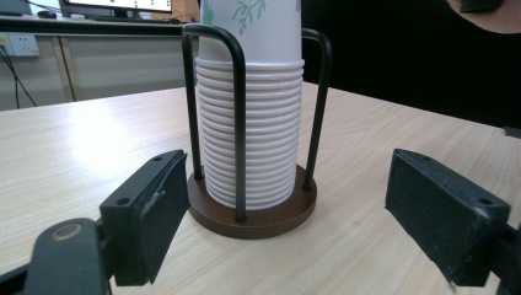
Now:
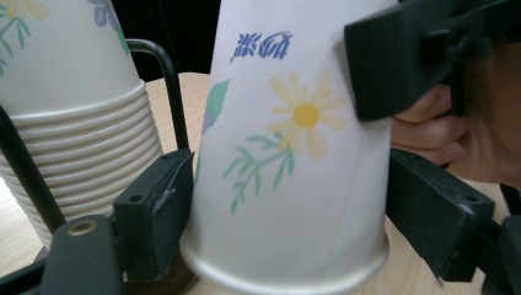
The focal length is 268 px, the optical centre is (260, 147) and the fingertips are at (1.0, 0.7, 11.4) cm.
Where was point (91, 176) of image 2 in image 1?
[266, 116]
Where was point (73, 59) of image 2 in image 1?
[279, 30]
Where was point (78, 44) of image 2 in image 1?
[284, 21]
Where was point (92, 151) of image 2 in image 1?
[272, 97]
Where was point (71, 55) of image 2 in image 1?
[280, 28]
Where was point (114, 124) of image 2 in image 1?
[288, 82]
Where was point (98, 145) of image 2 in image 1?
[277, 94]
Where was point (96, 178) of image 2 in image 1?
[268, 118]
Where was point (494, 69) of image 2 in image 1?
out of view
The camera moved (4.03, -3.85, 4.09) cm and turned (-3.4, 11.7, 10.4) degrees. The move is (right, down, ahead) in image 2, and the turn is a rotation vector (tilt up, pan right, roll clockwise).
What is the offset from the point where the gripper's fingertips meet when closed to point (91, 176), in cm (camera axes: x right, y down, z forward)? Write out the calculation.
Same point in image 1: (266, 116)
Lens distortion: small
Without the rotation = (266, 116) rotated by (3.4, -11.7, -10.4) degrees = (203, 104)
Shift in x = 203 - 91 = 112 px
Pixels from centre = 203 - 260 = -57 px
Depth = (focal length * move right - pixels from centre * move ahead) / shift = (268 * 4.03 - (-57) * 4.09) / 112 = (1080.04 - (-233.13)) / 112 = 1313.17 / 112 = 11.7 cm
Right of the camera = (x - centre x) * depth / focal length = (91 - 260) * 11.7 / 268 = -7.4 cm
Down from the camera = (y - centre y) * depth / focal length = (176 - 147) * 11.7 / 268 = 1.3 cm
Offset = (right, down, depth) - fingertips = (-7.4, 1.3, 11.7) - (1.0, 0.7, 11.4) = (-8.4, 0.6, 0.3) cm
Would closing now pinch that exact spot? no
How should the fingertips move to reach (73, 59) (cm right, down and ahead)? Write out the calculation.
Same point in image 1: (279, 30)
Lens distortion: small
Without the rotation = (279, 30) rotated by (3.4, -11.7, -10.4) degrees = (200, 12)
Shift in x = 200 - 73 = 127 px
Pixels from centre = 200 - 260 = -60 px
Depth = (focal length * move right - pixels from centre * move ahead) / shift = (268 * 4.03 - (-60) * 4.09) / 127 = (1080.04 - (-245.4)) / 127 = 1325.44 / 127 = 10.4 cm
Right of the camera ≈ -7.4 cm
Down from the camera ≈ -3.5 cm
Offset = (right, down, depth) - fingertips = (-7.4, -3.5, 10.4) - (1.0, 0.7, 11.4) = (-8.4, -4.2, -1.0) cm
Would closing now pinch that exact spot? no
